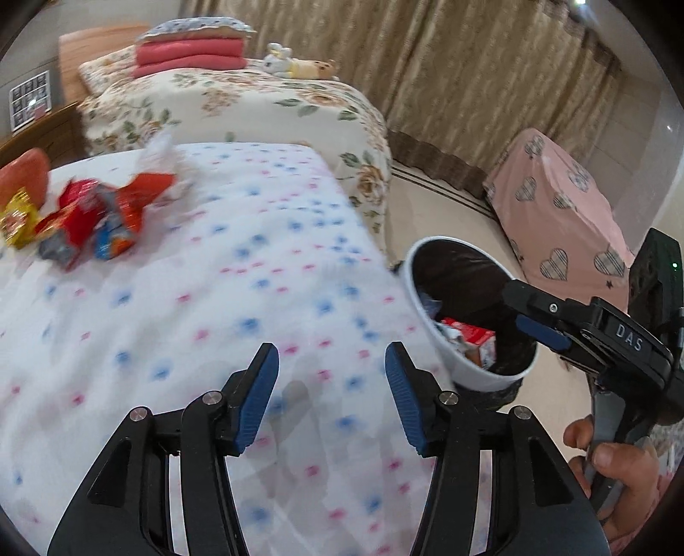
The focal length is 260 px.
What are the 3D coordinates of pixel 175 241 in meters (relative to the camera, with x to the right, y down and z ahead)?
(-0.124, -0.032, 0.185)

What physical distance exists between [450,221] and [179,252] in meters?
1.585

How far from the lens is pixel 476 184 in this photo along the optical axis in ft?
6.084

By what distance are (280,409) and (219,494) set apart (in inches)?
3.45

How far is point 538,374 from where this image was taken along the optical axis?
874 millimetres

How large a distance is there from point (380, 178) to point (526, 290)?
30.02 inches

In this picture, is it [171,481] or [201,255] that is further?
[201,255]

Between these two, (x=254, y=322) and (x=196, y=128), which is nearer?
(x=254, y=322)

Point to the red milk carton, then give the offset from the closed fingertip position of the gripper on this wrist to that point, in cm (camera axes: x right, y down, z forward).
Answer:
(467, 332), offset (16.9, 2.8, 15.5)

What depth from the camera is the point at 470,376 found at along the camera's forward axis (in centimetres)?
20.2

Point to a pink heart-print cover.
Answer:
(555, 213)

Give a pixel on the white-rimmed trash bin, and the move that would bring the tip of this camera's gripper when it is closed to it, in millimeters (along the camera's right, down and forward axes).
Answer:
[453, 367], offset (110, 42, 76)

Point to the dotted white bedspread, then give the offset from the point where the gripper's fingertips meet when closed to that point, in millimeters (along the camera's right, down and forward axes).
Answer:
(239,290), offset (-60, -28, 40)

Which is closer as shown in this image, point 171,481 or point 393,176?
point 171,481

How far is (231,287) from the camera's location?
170 millimetres

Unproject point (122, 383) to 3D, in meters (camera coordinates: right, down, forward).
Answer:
(-0.116, 0.058, 0.106)

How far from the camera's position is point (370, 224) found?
2.879 ft

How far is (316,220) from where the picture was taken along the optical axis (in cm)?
24.0

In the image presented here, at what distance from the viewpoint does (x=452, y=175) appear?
186.7 cm

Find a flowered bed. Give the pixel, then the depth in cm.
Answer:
(264, 106), 71.6 cm

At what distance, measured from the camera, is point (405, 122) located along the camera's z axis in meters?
1.643

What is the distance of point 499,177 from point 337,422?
2177 millimetres
